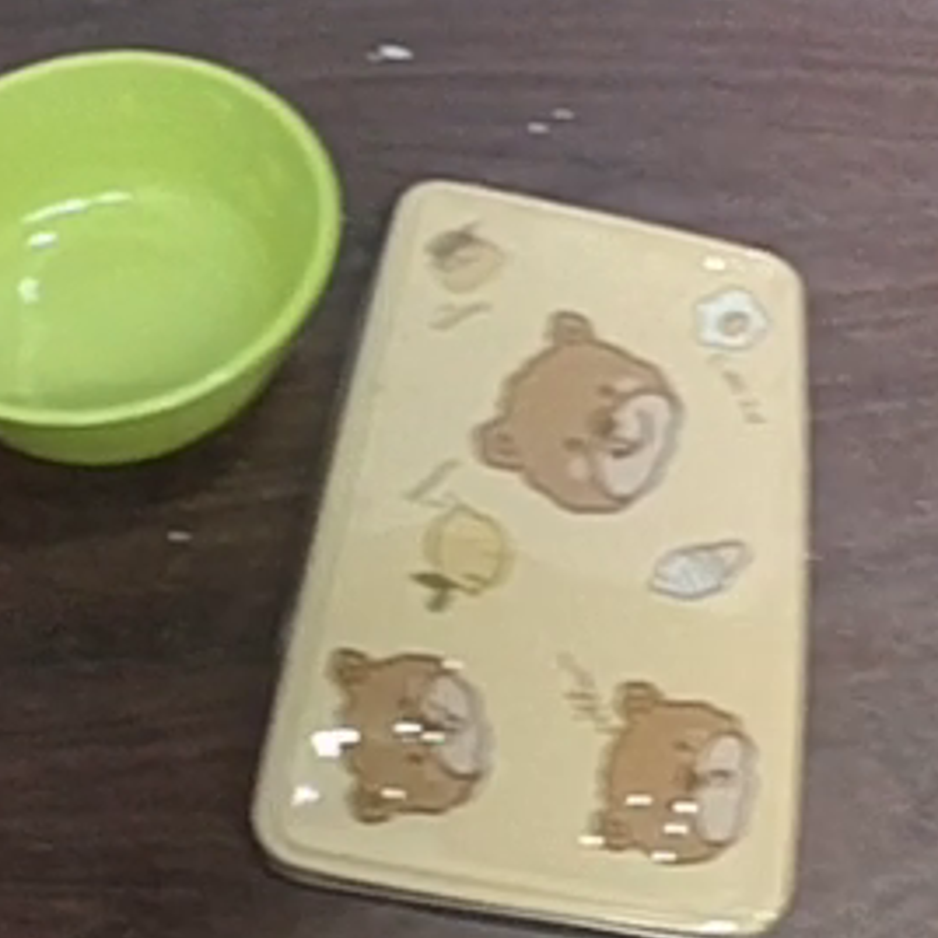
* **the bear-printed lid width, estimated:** 11.6 cm.
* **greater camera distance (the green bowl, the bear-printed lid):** The green bowl.
